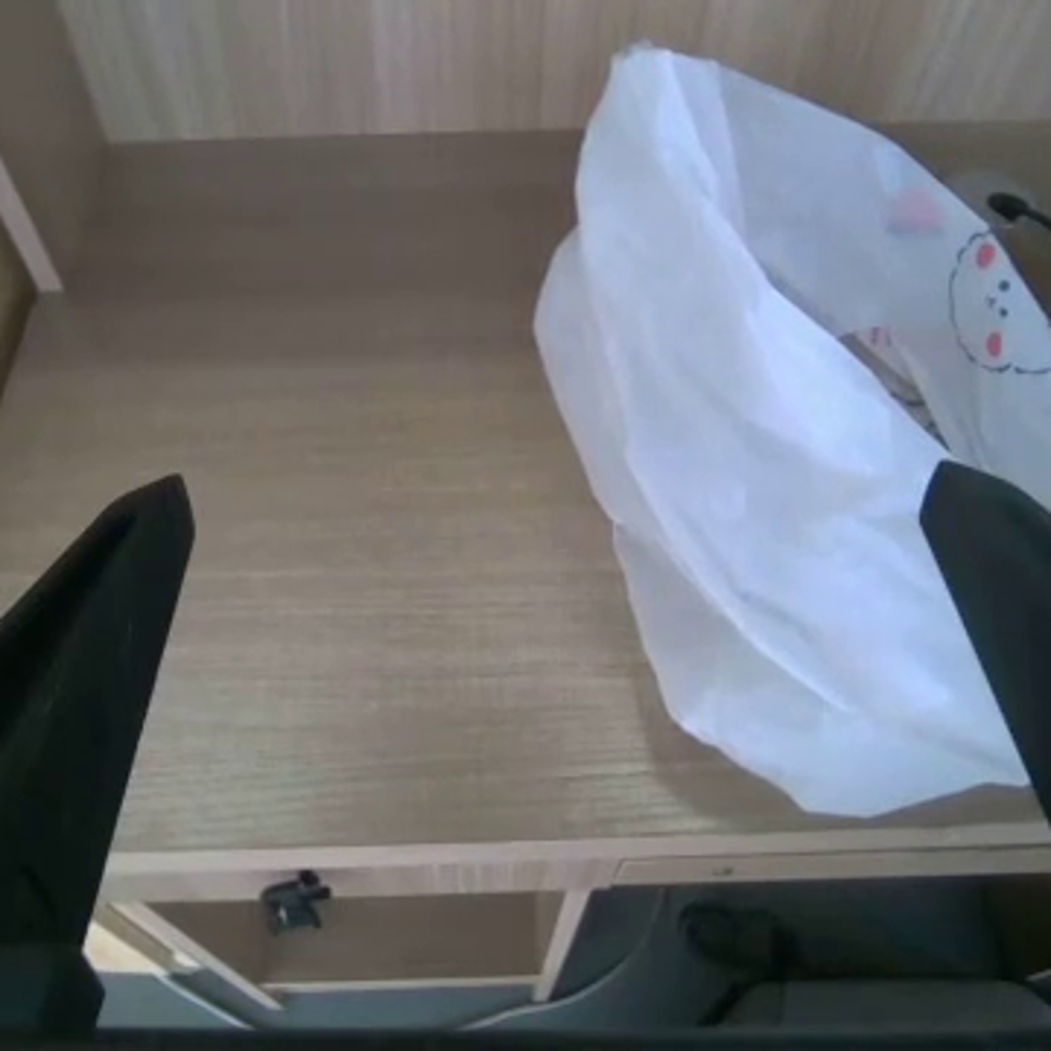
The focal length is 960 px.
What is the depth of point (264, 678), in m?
0.421
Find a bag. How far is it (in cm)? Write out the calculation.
Position in the image: (830, 599)
Opposite edges: (693, 59), (969, 788)
Size in pixels = sqrt((969 - 693)^2 + (788 - 59)^2) = 779 px
Actual size ≈ 31.0 cm
Distance = focal length * actual size / size in pixels = 960 * 31.0 / 779 = 38.2 cm
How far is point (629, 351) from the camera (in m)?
0.398
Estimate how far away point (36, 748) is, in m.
0.084
